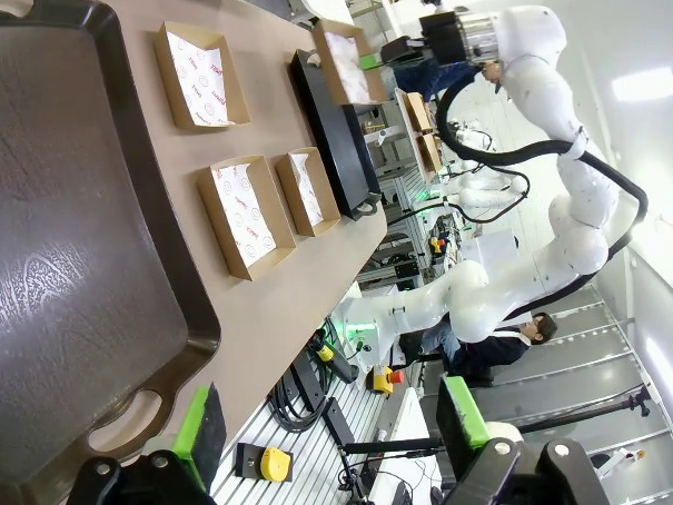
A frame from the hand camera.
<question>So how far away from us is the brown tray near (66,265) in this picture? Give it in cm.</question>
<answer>27.0 centimetres</answer>
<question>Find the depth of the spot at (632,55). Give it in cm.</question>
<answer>228.1 centimetres</answer>
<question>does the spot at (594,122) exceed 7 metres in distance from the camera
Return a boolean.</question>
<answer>false</answer>
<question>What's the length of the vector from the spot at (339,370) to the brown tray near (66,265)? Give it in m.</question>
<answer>0.755 metres</answer>
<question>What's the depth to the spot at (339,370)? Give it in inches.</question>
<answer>36.9 inches</answer>
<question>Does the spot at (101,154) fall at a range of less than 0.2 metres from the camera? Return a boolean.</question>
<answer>false</answer>
